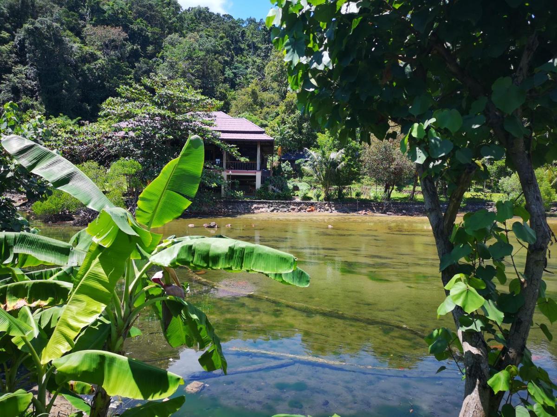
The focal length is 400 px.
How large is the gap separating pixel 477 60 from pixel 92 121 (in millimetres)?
46314

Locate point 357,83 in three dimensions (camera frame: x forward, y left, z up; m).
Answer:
(2.46, -0.49, 0.78)

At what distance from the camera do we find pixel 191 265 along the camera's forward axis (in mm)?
2502

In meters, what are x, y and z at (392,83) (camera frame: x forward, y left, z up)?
(2.91, -0.83, 0.92)

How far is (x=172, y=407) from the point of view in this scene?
253cm

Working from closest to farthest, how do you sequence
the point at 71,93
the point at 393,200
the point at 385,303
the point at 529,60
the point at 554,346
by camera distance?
the point at 529,60
the point at 554,346
the point at 385,303
the point at 393,200
the point at 71,93

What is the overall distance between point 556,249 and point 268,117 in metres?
33.6

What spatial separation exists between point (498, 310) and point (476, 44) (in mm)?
1642

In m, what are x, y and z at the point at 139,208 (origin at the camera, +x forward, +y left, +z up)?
(2.97, 1.03, 0.00)

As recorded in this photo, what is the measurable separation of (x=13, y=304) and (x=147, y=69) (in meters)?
53.6

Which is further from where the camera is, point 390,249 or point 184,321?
point 390,249

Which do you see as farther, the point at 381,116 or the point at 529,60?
the point at 381,116

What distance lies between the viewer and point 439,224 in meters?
2.62

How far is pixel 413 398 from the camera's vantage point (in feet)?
12.8

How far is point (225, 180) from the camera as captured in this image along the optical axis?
2397 centimetres

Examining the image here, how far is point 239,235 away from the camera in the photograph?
52.4 ft

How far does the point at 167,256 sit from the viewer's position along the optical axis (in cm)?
250

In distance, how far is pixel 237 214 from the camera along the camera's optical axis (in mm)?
24750

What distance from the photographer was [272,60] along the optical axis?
56.7 m

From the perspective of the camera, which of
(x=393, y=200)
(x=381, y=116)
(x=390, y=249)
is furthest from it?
(x=393, y=200)

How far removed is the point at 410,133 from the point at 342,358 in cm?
342

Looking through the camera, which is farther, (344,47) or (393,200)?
(393,200)

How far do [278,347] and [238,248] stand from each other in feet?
9.99
